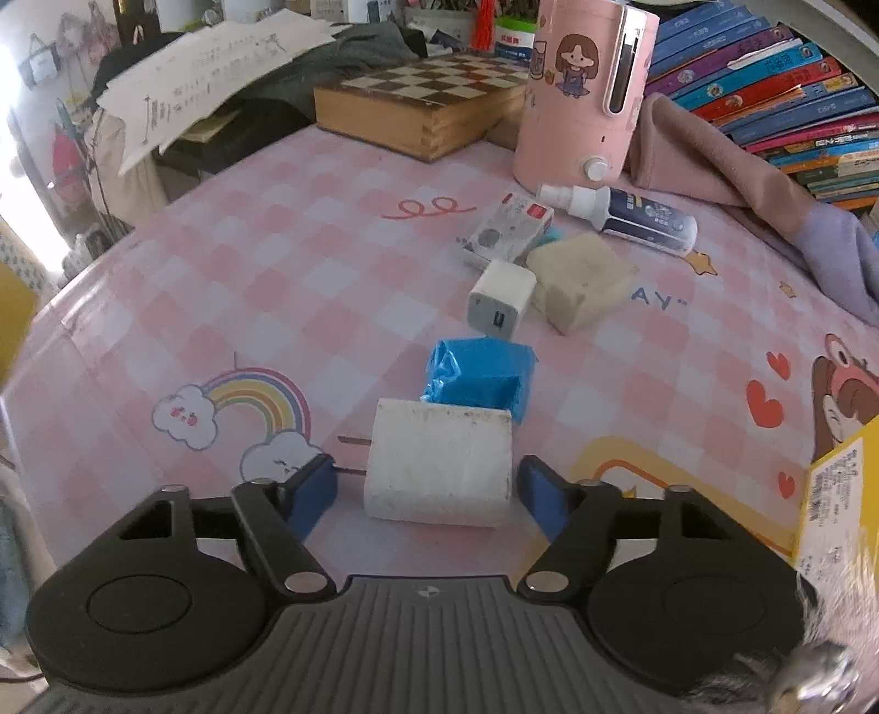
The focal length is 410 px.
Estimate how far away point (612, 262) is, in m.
0.20
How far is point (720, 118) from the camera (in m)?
0.33
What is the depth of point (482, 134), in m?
0.33
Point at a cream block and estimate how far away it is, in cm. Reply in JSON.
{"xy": [583, 280], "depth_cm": 19.3}
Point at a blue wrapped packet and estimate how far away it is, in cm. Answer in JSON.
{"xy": [478, 377], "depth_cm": 16.0}
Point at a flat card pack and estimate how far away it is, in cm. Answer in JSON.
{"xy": [508, 226], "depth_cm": 22.2}
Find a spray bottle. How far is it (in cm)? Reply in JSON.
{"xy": [627, 212], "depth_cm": 23.6}
